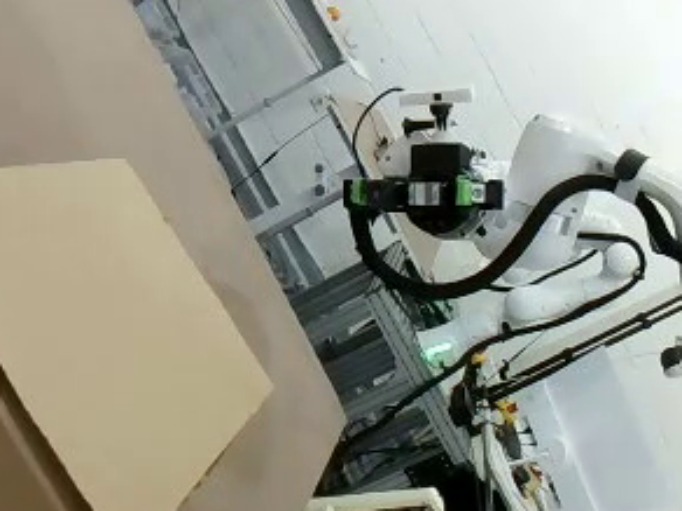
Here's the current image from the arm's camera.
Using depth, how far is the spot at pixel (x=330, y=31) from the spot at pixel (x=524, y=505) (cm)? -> roughly 191.9 centimeters
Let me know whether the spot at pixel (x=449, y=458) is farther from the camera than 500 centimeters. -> no
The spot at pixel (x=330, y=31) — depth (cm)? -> roughly 326.5 centimeters
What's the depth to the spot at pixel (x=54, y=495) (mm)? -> roughly 307 millimeters
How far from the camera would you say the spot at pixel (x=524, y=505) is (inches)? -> roughly 97.2 inches
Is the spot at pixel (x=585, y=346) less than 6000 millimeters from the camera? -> yes
